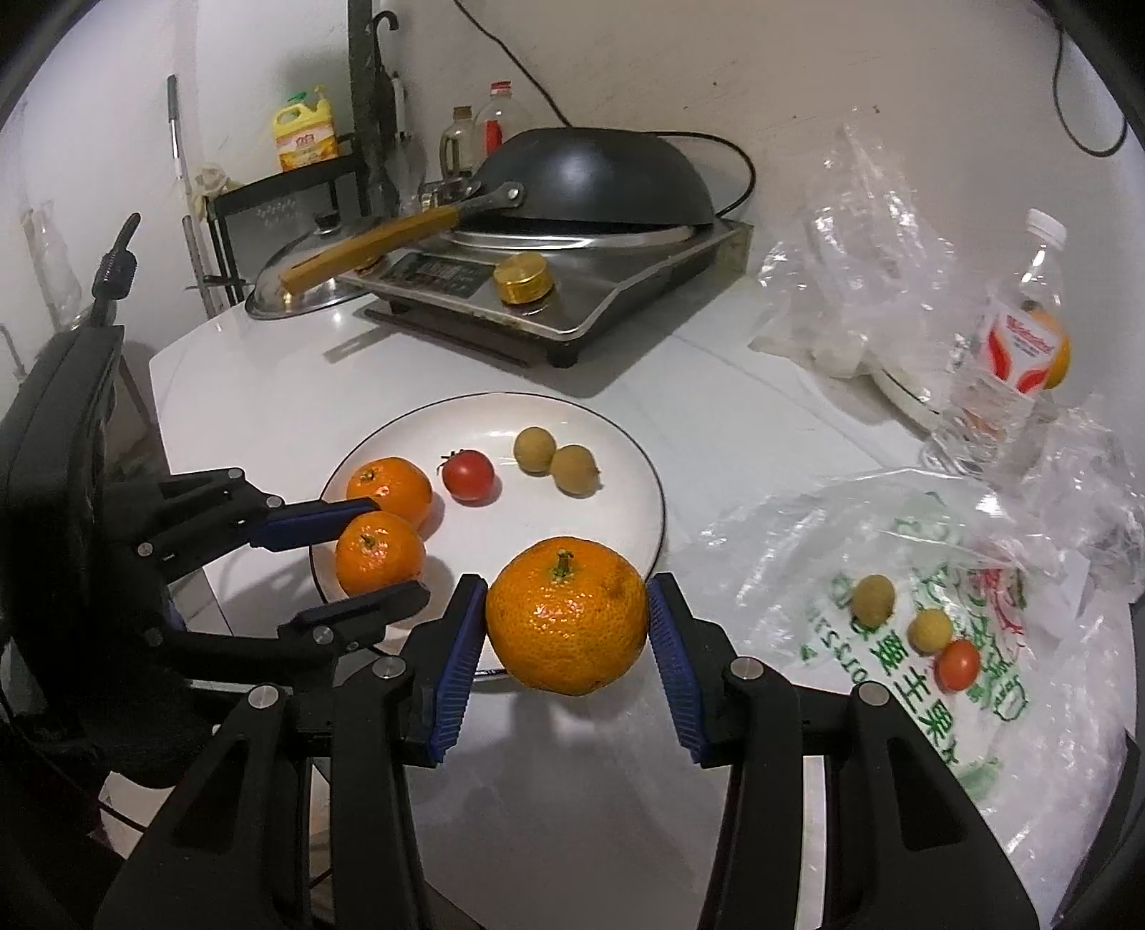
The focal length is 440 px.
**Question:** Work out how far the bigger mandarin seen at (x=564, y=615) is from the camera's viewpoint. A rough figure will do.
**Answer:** Approx. 10 cm

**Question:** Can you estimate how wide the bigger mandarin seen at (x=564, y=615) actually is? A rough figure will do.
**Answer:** Approx. 4 cm

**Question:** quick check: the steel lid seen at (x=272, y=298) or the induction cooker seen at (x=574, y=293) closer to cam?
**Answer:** The induction cooker

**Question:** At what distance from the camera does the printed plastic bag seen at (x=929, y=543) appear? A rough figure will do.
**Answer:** Approx. 19 cm

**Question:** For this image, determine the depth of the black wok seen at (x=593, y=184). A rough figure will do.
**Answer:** Approx. 36 cm

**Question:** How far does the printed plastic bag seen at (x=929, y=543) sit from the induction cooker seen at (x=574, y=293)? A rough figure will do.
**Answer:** Approx. 28 cm

